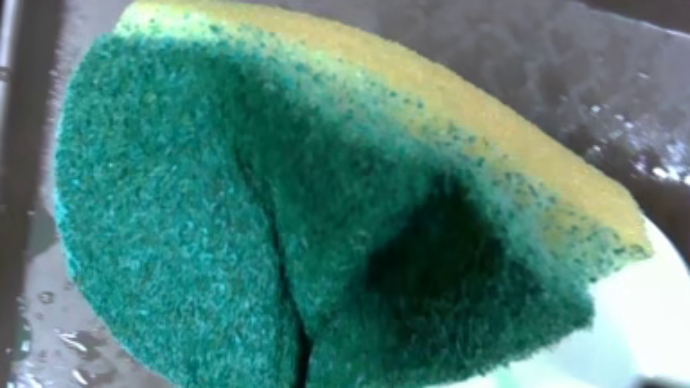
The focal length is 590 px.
Q: Checking: how far is the sponge near (x=320, y=230) from my camera right now?
A: Estimated at 0.077 m.
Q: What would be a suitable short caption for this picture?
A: Close-up of a creased green and yellow sponge
Q: Give me the depth of the surface at (x=261, y=105).
A: That's 0.077 m.
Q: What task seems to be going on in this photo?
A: It looks like washing up or cleaning is being done.
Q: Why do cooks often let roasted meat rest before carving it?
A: Resting helps the meat hold on to more of its juices when it is cut.
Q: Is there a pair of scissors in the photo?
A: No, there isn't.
Q: How far into the scene is the surface at (x=566, y=223), counting from the camera?
A: 0.065 m or so.
Q: how far apart the sponge near (x=320, y=230) and the surface at (x=270, y=291)
A: I get 0.010 m.
